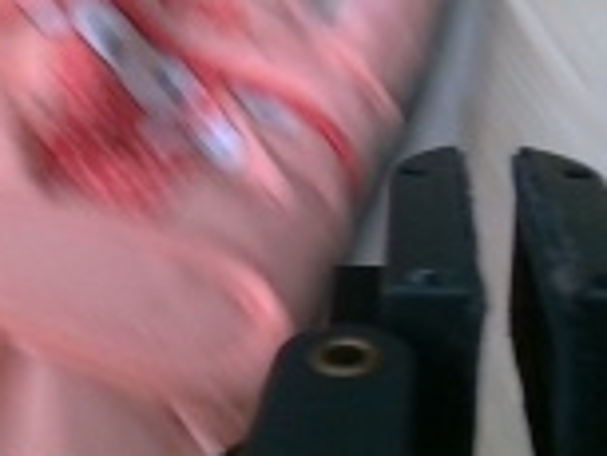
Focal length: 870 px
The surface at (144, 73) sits 20.4 centimetres from the camera.
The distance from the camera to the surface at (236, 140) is 20.0 centimetres.
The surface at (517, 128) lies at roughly 21.7 centimetres from the camera.
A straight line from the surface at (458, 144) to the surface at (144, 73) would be 8.0 centimetres long.
